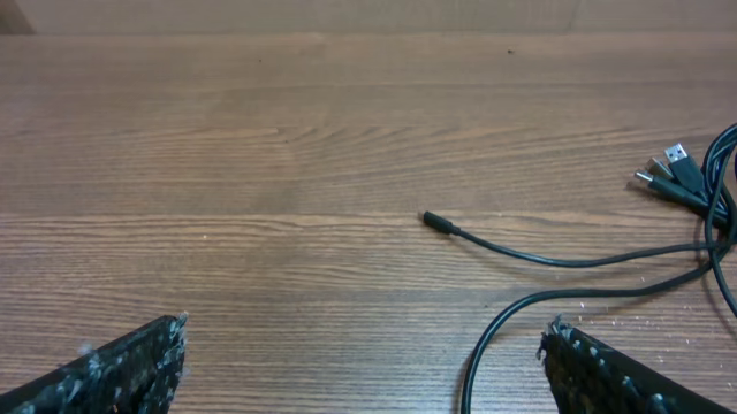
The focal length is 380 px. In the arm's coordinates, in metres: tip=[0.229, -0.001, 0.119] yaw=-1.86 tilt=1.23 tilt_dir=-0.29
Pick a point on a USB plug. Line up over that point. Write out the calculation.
USB plug: pixel (684, 168)
Spot straight below the gripper: below the picture
Offset right in the picture ≈ 0.257 m
Offset up in the picture ≈ 0.193 m
Picture right, in the arm's axes = (cos(yaw), sin(yaw)) = (cos(-1.86), sin(-1.86)) = (-0.285, -0.958)
Picture up, in the arm's axes = (-sin(yaw), cos(yaw)) = (0.958, -0.285)
Move = offset right · picture right + offset up · picture up = 0.257 · (-0.285, -0.958) + 0.193 · (0.958, -0.285) = (0.112, -0.301) m
Goal = tip + move = (0.229, -0.001) + (0.112, -0.301) = (0.341, -0.302) m
Length of the move = √(0.112² + (-0.301)²) = 0.321 m
Already lined up (within 0.02 m)? 0.321 ≥ 0.02, so no
